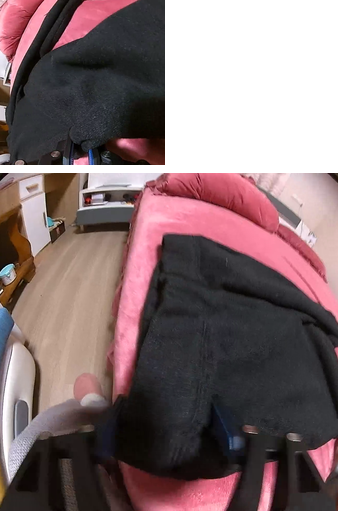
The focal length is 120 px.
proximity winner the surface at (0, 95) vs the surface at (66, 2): The surface at (66, 2)
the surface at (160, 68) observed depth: 8.0 centimeters
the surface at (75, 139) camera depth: 8.8 centimeters
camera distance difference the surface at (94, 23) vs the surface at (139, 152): 8.5 centimeters
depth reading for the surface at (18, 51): 79.5 centimeters
